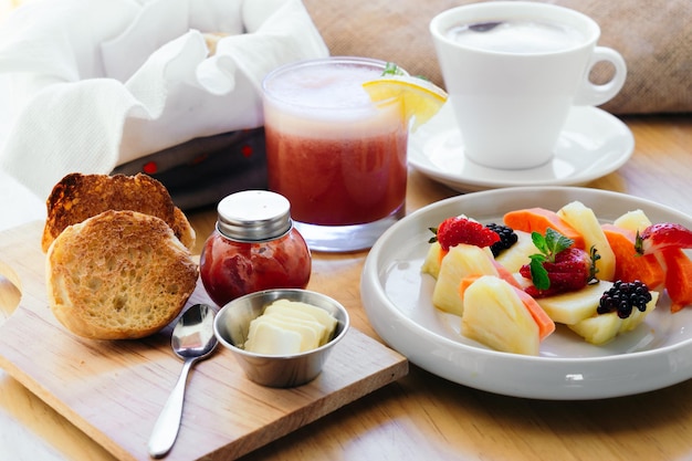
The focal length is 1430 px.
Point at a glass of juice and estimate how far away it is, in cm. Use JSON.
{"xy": [336, 150], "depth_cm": 84.2}
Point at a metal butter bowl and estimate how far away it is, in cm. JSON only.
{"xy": [276, 364], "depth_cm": 69.2}
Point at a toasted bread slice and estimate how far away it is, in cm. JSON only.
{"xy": [111, 197], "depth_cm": 80.1}
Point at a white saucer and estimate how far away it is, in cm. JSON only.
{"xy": [568, 166], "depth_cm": 95.4}
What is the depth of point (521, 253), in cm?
78.2
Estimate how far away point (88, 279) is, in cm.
74.0
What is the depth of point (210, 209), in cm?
92.9
